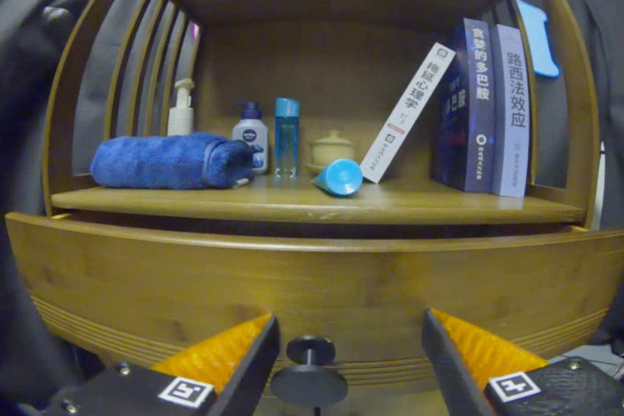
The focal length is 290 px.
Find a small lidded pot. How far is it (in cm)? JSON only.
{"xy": [332, 148], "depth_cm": 43.0}
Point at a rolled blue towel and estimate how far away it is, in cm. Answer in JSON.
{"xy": [172, 161], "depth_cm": 23.6}
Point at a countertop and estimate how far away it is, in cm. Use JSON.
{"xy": [310, 206], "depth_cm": 19.9}
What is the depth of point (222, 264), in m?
0.138
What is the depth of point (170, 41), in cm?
35.6
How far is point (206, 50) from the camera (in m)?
0.468
